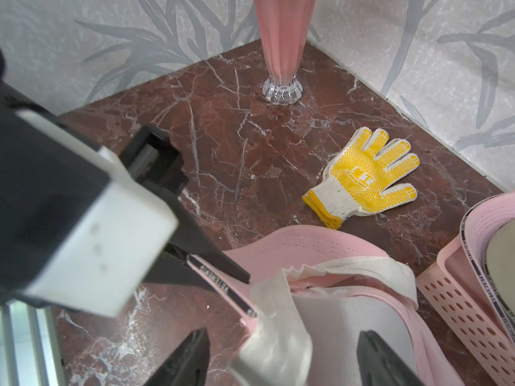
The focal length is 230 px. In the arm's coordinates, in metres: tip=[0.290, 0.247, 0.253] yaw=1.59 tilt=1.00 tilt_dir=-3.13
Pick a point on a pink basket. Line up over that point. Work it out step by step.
Pink basket: at (448, 283)
Going straight down, the gripper lands at: (281, 351)
Gap right in the picture ≈ 0.201 m
Gap up in the picture ≈ 0.066 m
Picture right, in the arm's axes = (cos(yaw), sin(yaw)) = (cos(1.59), sin(1.59)) = (-0.019, 1.000)
Picture up, in the arm's axes = (-sin(yaw), cos(yaw)) = (-1.000, -0.019)
Move = gap right · picture right + gap up · picture up = 0.201 · (-0.019, 1.000) + 0.066 · (-1.000, -0.019) = (-0.070, 0.200) m
Target = tip + move = (0.290, 0.247) + (-0.070, 0.200) = (0.220, 0.447) m
Length of the move = √((-0.070)² + 0.200²) = 0.212 m
Lined up to begin with (within 0.02 m)? 0.212 ≥ 0.02, so no
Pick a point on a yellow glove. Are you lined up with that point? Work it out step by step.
Yellow glove: at (368, 166)
Going straight down, the gripper lands at: (281, 351)
Gap right in the picture ≈ 0.156 m
Gap up in the picture ≈ 0.273 m
Picture right, in the arm's axes = (cos(yaw), sin(yaw)) = (cos(1.59), sin(1.59)) = (-0.019, 1.000)
Picture up, in the arm's axes = (-sin(yaw), cos(yaw)) = (-1.000, -0.019)
Move = gap right · picture right + gap up · picture up = 0.156 · (-0.019, 1.000) + 0.273 · (-1.000, -0.019) = (-0.276, 0.151) m
Target = tip + move = (0.290, 0.247) + (-0.276, 0.151) = (0.014, 0.398) m
Length of the move = √((-0.276)² + 0.151²) = 0.315 m
Lined up (within 0.02 m)? 0.315 ≥ 0.02, so no
